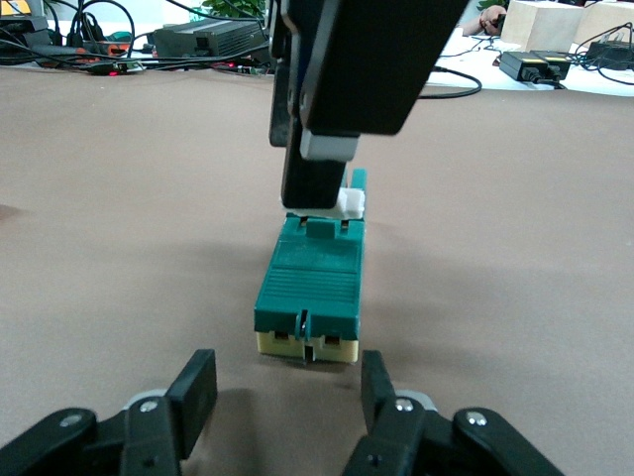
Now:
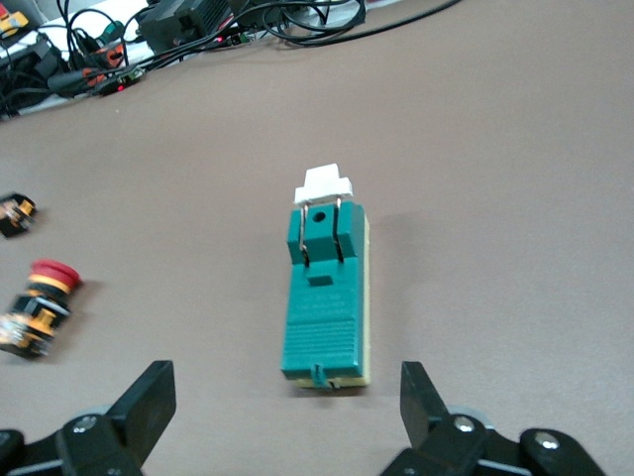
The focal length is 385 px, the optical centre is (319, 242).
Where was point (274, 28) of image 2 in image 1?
hidden
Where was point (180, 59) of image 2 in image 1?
[186, 68]
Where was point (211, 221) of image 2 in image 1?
[184, 185]
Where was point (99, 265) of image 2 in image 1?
[28, 195]
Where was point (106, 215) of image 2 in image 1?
[56, 157]
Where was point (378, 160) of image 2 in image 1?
[378, 176]
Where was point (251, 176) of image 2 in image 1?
[239, 160]
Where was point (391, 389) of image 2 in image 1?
hidden
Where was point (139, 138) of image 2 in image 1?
[120, 110]
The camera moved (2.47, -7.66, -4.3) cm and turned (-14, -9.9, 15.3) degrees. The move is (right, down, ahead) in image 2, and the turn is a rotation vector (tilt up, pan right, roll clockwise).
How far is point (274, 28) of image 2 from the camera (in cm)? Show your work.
In image 1: hidden, so can't triangulate
Depth ≈ 58.5 cm
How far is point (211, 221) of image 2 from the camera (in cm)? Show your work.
In image 1: (184, 185)
Lens distortion: small
Corrected for the turn = (184, 185) rotated by (14, 9.9, -15.3) degrees = (227, 120)
Shift in y = 120 - 221 = -101 px
Pixels from centre = 120 - 242 = -122 px
Depth = (focal length · move down - pixels from centre · move ahead) / shift = (385 · (-7.66) - (-122) · (-4.3)) / (-101) = (-2949.1 - 524.6) / (-101) = -3473.7 / (-101) = 34.4 cm
